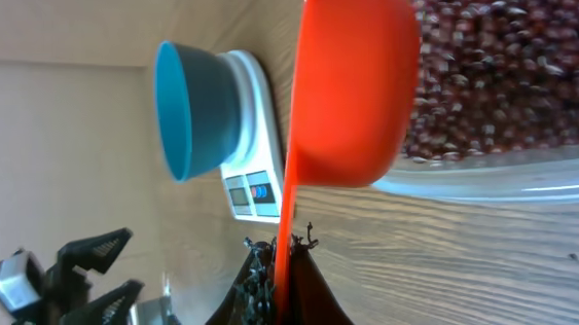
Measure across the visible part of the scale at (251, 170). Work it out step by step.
Physical size ≈ 21.2 cm
Edges: (248, 52), (252, 220)
Size in pixels = √((252 − 248)² + (220 − 52)²) = 168 px
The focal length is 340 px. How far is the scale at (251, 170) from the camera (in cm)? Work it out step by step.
Depth = focal length × physical size ÷ size in pixels = 340 × 21.2 ÷ 168 = 42.9 cm
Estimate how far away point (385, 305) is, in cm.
27.1
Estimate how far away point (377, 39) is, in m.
0.085
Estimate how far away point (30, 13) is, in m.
0.665
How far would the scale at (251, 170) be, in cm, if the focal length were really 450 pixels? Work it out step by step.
Depth = focal length × physical size ÷ size in pixels = 450 × 21.2 ÷ 168 = 56.8 cm
